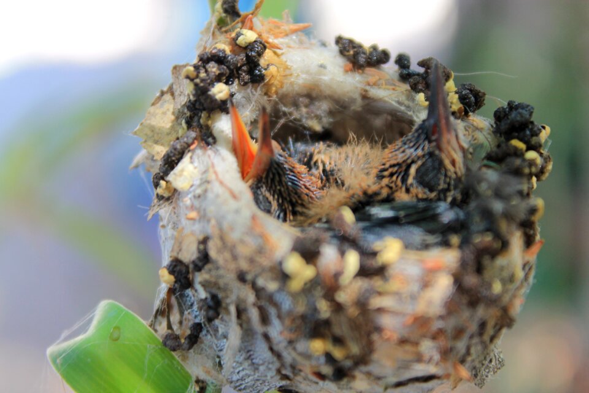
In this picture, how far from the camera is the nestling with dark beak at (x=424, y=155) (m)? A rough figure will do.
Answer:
approx. 0.07 m
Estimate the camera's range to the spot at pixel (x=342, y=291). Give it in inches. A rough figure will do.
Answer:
approx. 2 in
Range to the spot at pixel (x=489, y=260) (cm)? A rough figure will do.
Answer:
approx. 6 cm
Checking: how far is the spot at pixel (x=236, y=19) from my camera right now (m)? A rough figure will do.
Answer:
approx. 0.08 m
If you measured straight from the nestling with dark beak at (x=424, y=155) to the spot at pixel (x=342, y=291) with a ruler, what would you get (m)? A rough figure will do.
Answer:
approx. 0.02 m
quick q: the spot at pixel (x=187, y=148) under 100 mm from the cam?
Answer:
yes
